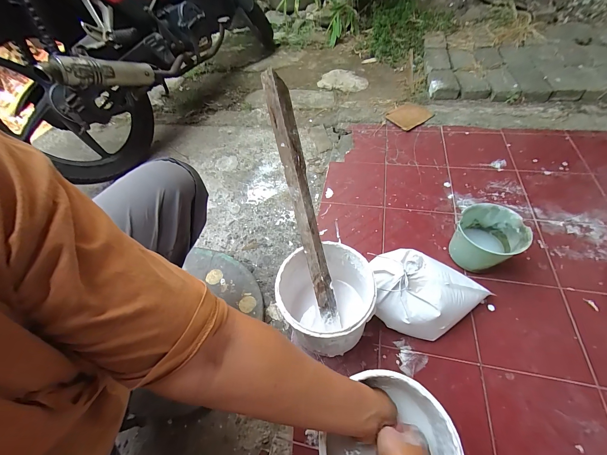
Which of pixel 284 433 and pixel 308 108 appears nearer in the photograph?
pixel 284 433

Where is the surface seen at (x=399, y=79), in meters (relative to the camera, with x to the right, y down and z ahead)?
(0.497, -0.767, 1.340)

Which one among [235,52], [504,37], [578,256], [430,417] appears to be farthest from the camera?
[235,52]

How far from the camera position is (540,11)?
5.021ft

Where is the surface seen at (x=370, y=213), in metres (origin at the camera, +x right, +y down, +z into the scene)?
(0.209, -0.043, 0.801)

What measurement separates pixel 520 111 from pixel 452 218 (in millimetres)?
709

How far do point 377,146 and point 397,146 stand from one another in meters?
0.075

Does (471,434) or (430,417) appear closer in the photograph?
(430,417)

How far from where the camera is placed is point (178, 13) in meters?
1.326

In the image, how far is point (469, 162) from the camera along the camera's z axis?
897 millimetres

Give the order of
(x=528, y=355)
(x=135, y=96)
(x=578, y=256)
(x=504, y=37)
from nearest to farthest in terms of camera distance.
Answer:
(x=528, y=355), (x=578, y=256), (x=135, y=96), (x=504, y=37)

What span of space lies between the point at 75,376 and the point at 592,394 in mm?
816

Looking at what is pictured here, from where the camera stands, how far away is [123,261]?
0.204m

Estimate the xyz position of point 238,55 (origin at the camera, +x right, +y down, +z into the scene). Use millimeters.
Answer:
(-489, -1289, 1942)

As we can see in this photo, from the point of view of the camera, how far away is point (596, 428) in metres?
0.467

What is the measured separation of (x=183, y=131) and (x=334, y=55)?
1.089 m

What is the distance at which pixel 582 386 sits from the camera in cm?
50.3

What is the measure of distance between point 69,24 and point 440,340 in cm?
151.7

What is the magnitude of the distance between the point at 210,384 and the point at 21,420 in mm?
125

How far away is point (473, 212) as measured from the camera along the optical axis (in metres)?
0.649

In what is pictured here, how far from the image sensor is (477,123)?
1.029 meters

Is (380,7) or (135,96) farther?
(380,7)

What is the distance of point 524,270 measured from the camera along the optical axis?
0.653m
